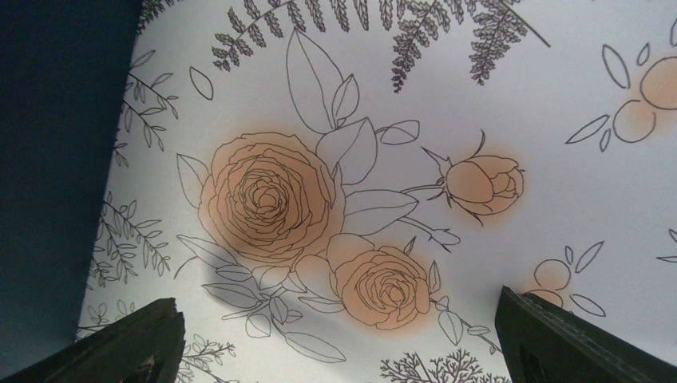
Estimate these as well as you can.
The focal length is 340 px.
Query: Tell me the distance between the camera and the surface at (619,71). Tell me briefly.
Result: About 0.076 m.
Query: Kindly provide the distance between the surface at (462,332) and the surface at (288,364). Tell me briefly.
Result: Looks like 0.056 m.
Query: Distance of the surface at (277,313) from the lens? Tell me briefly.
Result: I'd say 0.106 m.
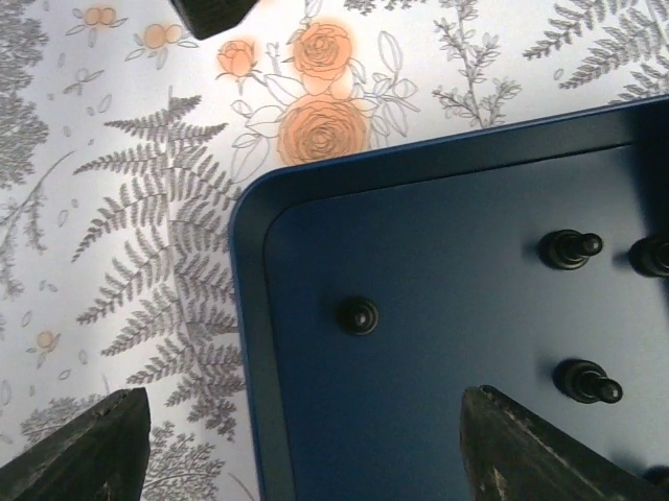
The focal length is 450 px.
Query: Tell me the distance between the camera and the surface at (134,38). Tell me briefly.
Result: About 0.214 m.
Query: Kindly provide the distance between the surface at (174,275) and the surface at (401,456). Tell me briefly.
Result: Looks like 0.123 m.
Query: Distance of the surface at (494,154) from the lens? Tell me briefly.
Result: I'd say 0.167 m.
